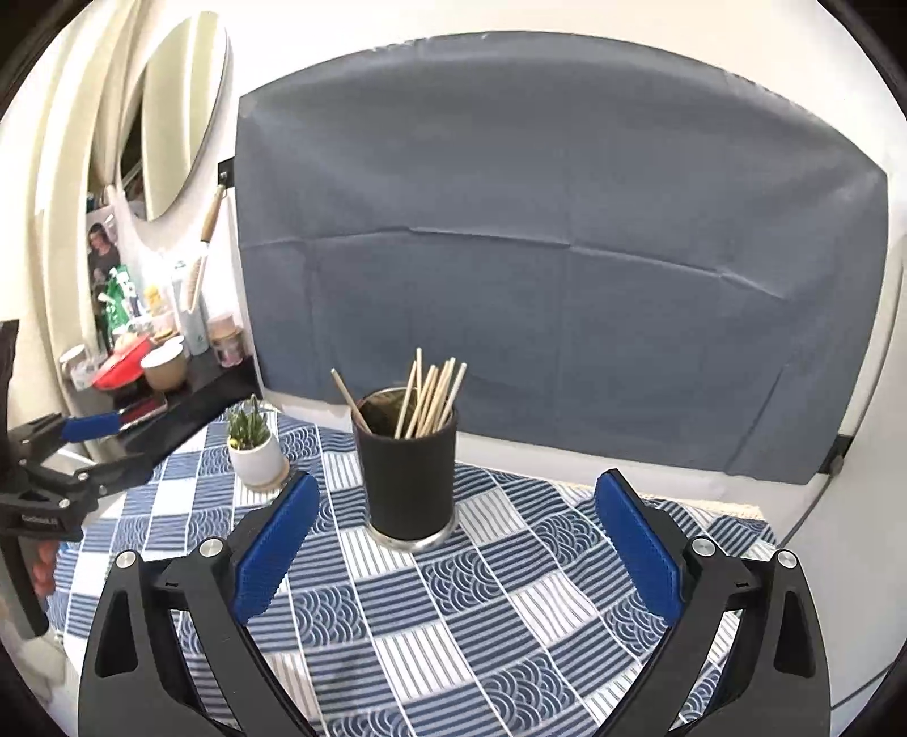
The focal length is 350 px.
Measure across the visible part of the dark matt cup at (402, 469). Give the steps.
True size ≈ 9.3 cm
Edges: (361, 469), (453, 471)
Size in the image = √((453 - 361)² + (471 - 469)²) = 92 px
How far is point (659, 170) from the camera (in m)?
0.31
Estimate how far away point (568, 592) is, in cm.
31.1
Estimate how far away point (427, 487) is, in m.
0.33
